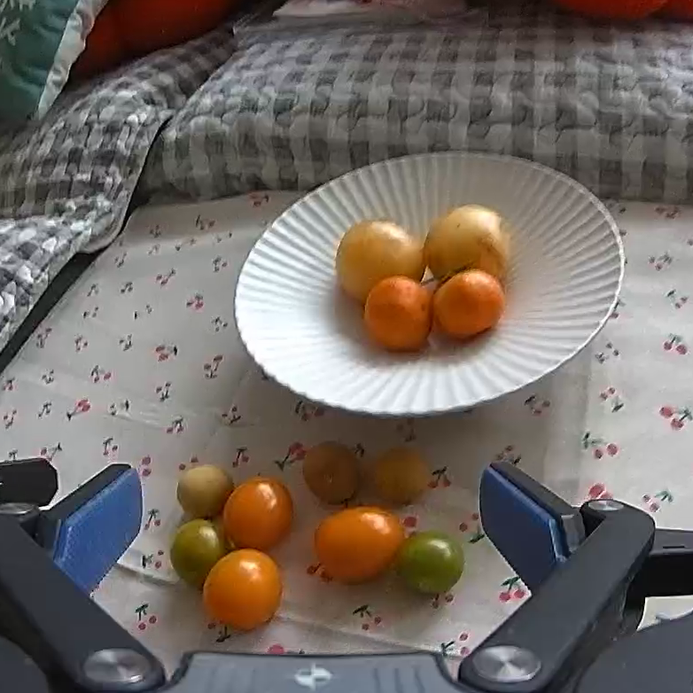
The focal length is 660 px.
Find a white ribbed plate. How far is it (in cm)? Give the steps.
Pixel: (303, 331)
Opposite edges: (236, 318), (621, 248)
Span in the image = sqrt((621 - 236)^2 + (318 - 248)^2) = 391 px
Actual span: about 20.9 cm
Distance = focal length * actual span / span in the image = 660 * 20.9 / 391 = 35.3 cm
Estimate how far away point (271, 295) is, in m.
0.37
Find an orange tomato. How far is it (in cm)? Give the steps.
Pixel: (357, 544)
Opposite edges: (317, 558), (402, 530)
Span in the image = sqrt((402 - 317)^2 + (558 - 530)^2) = 89 px
Actual span: about 3.8 cm
Distance = focal length * actual span / span in the image = 660 * 3.8 / 89 = 28.2 cm
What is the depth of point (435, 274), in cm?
36.3
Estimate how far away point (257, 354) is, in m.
0.33
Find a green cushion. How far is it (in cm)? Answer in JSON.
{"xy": [12, 32], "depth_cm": 55.0}
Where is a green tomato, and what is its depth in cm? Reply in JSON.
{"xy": [431, 560], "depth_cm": 25.1}
